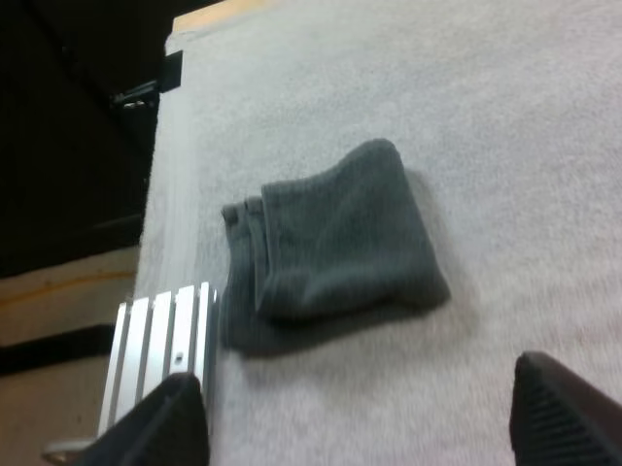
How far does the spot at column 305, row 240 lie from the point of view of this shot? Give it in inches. Around 17.1 inches.
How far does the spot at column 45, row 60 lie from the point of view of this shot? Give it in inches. Around 38.4 inches.
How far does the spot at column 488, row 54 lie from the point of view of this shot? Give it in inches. Around 20.3 inches.
